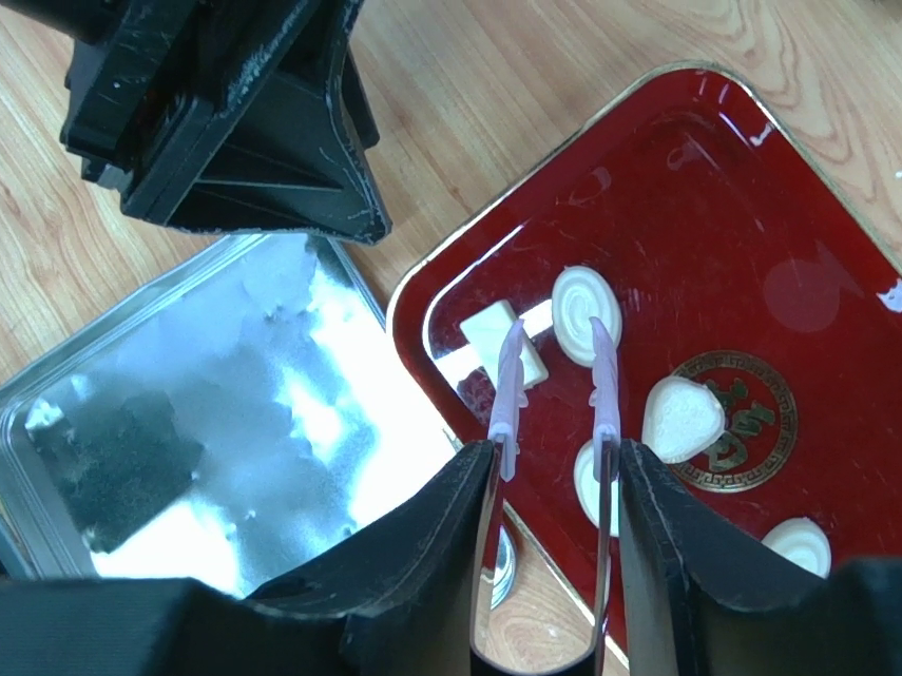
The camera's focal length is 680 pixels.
Project the fingertip-to-red tray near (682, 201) vector onto the approach axis: how long is it? (Unit: m) Digits only.
0.140
How far left or right of the fingertips is the red tray? (Unit: m) Digits only. Use signs: + is right.
+0.051
